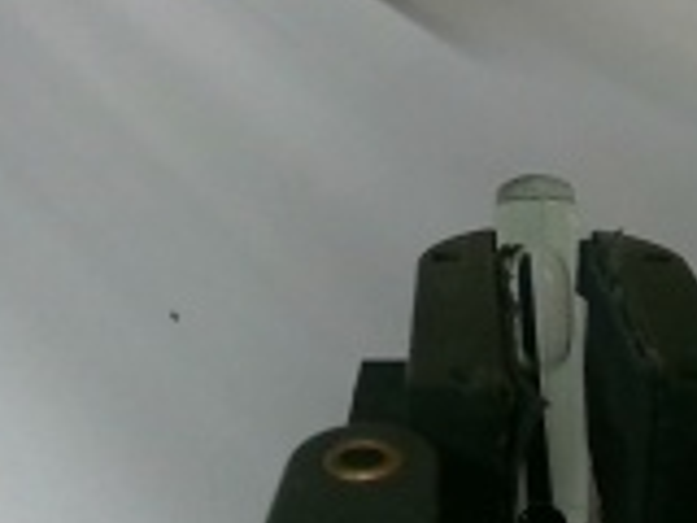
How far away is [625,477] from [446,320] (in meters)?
0.021

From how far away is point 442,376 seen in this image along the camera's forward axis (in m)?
0.077

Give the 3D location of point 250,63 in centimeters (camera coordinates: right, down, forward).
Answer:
(-1.6, -3.4, 16.5)

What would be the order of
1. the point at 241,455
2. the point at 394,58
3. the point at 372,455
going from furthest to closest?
the point at 394,58
the point at 241,455
the point at 372,455

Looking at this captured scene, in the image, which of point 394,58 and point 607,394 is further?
point 394,58

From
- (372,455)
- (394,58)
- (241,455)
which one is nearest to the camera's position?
(372,455)

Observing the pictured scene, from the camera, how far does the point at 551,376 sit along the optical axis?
90 millimetres

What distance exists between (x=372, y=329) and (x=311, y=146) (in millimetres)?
34

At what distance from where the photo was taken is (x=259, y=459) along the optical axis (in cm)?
13.2

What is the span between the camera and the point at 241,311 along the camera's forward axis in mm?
144

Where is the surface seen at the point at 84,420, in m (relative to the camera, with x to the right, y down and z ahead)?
(-0.037, 0.023, 0.140)

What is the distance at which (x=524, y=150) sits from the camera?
0.148 metres

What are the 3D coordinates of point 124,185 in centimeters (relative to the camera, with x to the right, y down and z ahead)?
(-3.5, -1.2, 15.8)

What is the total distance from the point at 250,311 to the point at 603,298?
0.221 feet

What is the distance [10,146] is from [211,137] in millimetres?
34

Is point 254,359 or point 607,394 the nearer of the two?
point 607,394

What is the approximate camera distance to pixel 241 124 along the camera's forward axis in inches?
6.28

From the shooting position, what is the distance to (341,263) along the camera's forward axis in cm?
14.4

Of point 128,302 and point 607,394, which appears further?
point 128,302

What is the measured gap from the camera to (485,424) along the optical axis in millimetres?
75

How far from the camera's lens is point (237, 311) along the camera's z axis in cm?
14.4
